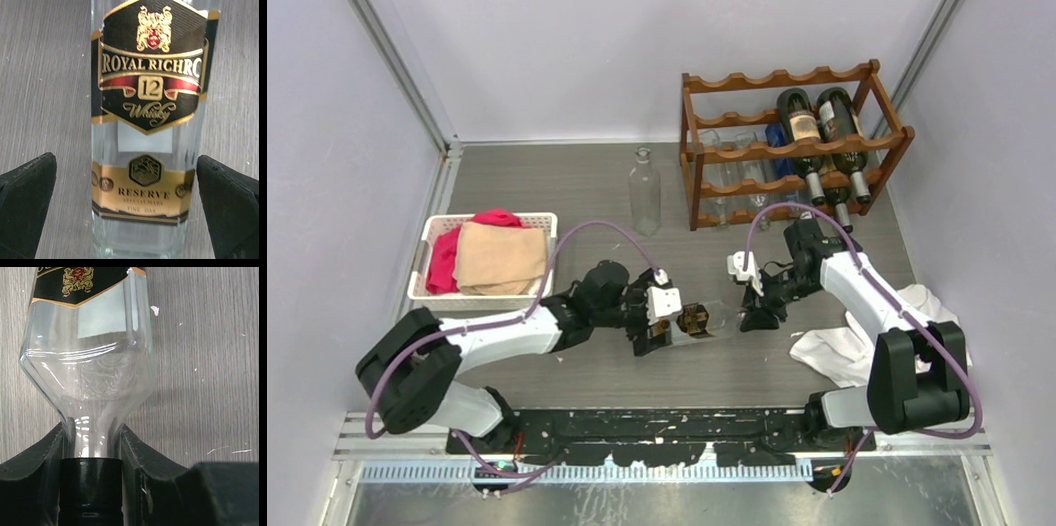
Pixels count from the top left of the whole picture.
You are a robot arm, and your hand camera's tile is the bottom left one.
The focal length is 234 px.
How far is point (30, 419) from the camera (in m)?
0.24
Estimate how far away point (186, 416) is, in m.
0.22
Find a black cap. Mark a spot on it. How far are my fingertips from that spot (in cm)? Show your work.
Where the fingertips would meet: pixel (91, 427), depth ≈ 14.9 cm
Black cap: pixel (91, 483), depth ≈ 10.4 cm
Ahead = object depth - fingertip depth = 10.4 - 14.9 = -4.5 cm
Right of the fingertips ≈ 0.1 cm
Down from the fingertips ≈ 1.9 cm
Straight-line distance = √(ahead² + right² + down²) = √((-4.5)² + 0.1² + 1.9²) = 4.9 cm
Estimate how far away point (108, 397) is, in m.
0.11
